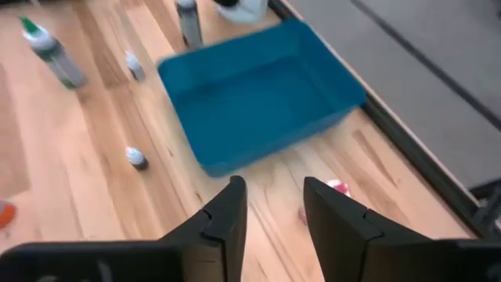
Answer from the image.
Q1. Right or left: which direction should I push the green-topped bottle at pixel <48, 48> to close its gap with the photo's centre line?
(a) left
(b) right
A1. b

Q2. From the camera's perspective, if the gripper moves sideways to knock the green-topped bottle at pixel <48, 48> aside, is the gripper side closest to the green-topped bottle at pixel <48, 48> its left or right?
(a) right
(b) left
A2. b

